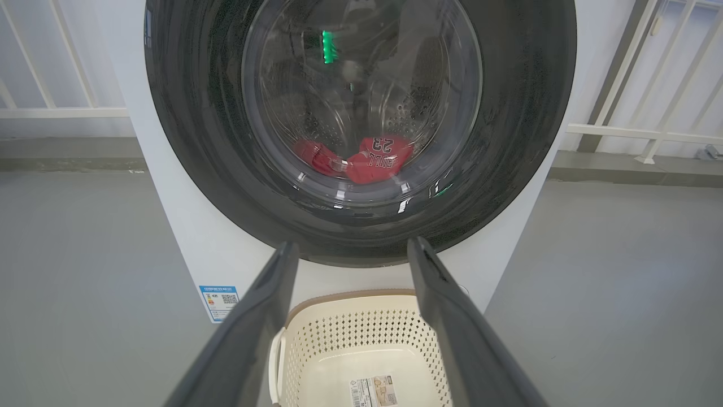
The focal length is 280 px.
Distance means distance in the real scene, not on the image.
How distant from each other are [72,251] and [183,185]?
2.173 ft

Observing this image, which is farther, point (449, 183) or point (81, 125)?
point (81, 125)

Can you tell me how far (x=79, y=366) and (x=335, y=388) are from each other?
0.473 meters

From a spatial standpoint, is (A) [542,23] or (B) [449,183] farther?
(B) [449,183]

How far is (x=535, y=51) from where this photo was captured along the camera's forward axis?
0.940 feet

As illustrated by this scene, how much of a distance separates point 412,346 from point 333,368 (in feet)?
0.505

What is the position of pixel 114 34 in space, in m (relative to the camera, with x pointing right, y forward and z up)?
(-0.264, 0.280, 0.176)

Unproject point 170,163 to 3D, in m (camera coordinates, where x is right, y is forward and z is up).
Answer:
(-0.250, 0.358, 0.046)

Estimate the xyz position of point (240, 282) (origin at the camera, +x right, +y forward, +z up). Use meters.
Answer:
(-0.211, 0.482, -0.151)

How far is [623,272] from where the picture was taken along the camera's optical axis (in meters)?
0.730

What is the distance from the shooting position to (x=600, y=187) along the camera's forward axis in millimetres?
1142

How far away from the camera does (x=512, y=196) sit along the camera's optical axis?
0.369 meters

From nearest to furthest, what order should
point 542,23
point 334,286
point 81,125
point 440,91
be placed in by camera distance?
point 542,23 → point 440,91 → point 334,286 → point 81,125

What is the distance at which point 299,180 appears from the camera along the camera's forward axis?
1.329ft

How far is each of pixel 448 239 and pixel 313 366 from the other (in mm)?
339

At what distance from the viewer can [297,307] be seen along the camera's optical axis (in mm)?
448

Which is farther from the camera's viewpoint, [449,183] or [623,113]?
[623,113]

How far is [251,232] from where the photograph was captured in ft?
1.263

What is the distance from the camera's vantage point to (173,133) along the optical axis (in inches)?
12.18

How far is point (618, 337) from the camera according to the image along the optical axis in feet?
1.847

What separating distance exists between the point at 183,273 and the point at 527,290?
84.9 centimetres

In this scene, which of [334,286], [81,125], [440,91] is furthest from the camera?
[81,125]

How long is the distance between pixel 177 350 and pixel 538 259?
0.903 metres
